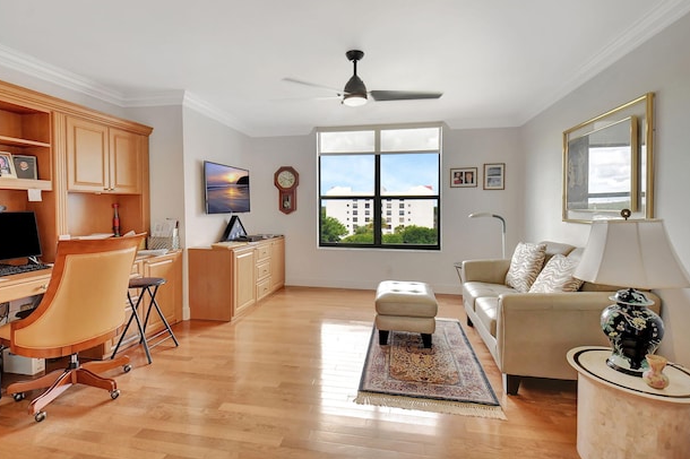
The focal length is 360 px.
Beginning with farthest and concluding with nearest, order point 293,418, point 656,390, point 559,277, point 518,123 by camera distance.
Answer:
1. point 518,123
2. point 559,277
3. point 293,418
4. point 656,390

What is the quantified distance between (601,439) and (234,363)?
2.44 metres

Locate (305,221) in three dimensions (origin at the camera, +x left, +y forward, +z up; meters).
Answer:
(0.62, 5.66, 0.13)

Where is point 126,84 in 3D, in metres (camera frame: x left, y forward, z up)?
(2.19, 3.58, 1.45)

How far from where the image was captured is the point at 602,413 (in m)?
1.70

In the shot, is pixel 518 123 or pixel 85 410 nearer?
pixel 85 410

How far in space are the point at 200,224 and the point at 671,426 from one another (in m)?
4.26

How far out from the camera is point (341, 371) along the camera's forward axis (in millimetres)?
2753

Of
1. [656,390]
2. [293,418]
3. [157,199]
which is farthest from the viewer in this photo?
[157,199]

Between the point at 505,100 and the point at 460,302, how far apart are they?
8.51 feet

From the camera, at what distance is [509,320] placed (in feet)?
7.66

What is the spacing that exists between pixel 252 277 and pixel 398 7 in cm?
340

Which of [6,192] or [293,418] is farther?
[6,192]

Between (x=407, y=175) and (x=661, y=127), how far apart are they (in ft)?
10.8

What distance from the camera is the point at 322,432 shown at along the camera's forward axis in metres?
2.00

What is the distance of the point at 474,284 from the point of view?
12.3ft

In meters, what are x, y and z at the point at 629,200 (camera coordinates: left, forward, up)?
(-2.07, 2.59, 0.21)

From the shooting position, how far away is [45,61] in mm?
3042

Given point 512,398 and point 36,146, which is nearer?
point 512,398

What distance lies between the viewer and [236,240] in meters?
4.74

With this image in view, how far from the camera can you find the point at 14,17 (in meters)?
2.35

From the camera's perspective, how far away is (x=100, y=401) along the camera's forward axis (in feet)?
7.64

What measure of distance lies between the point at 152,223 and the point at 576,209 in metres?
4.37
